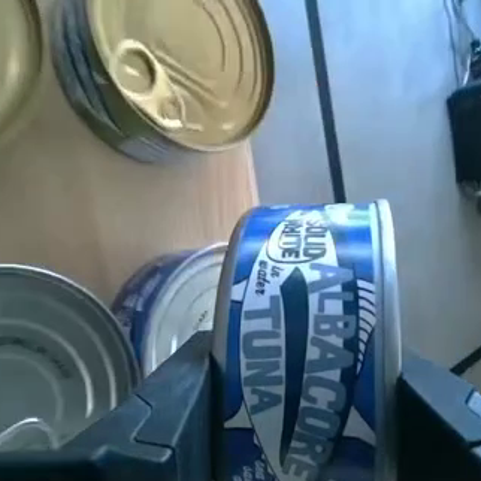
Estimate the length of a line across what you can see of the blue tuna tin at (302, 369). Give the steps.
Physical size ~ 3.2 cm
Endpoints: (217, 369), (399, 369)
Size in pixels = 399 - 217 = 182 px
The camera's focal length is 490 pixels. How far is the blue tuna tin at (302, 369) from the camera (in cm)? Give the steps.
Distance from the camera = focal length * physical size / size in pixels = 490 * 3.2 / 182 = 8.6 cm
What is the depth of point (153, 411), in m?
0.07
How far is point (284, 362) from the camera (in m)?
0.08
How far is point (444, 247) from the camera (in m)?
2.40
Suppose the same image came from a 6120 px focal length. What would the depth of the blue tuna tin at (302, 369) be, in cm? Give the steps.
Distance from the camera = focal length * physical size / size in pixels = 6120 * 3.2 / 182 = 107.6 cm
